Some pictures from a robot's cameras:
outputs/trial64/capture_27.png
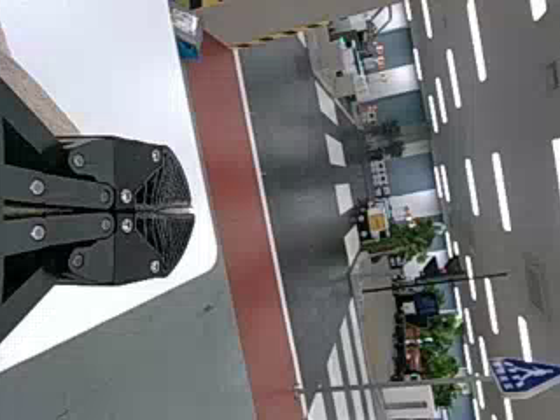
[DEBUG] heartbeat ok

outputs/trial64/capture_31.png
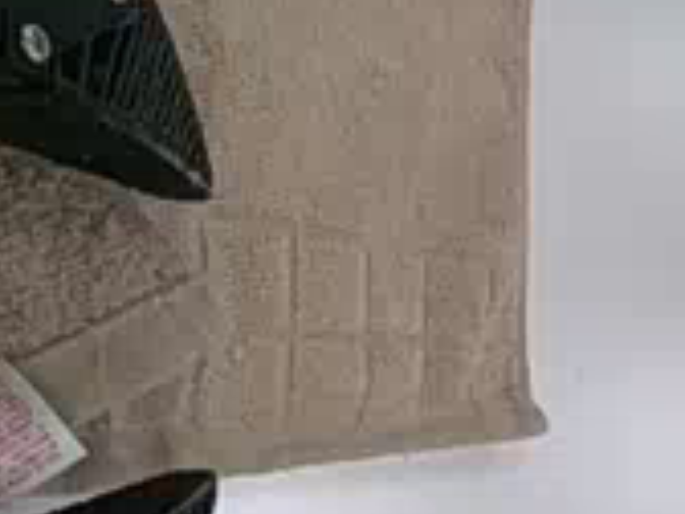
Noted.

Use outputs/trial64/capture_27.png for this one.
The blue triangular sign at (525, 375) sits 2.47 m from the camera.
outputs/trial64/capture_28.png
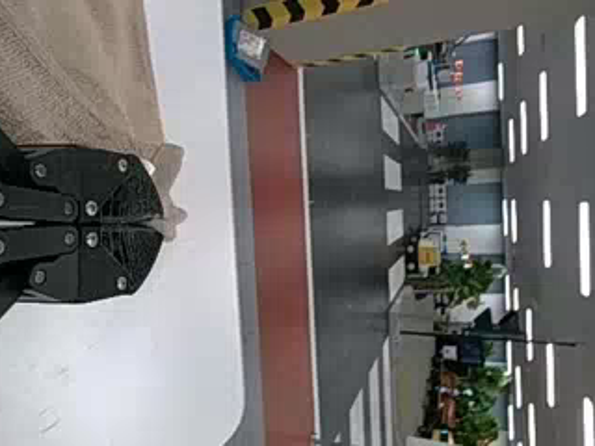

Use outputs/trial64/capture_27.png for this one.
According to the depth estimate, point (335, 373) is 4.41 m from the camera.
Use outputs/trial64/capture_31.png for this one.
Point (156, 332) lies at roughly 0.24 m from the camera.
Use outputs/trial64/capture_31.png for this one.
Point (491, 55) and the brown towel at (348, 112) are 0.08 m apart.
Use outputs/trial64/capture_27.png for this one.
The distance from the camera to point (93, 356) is 1.35 m.
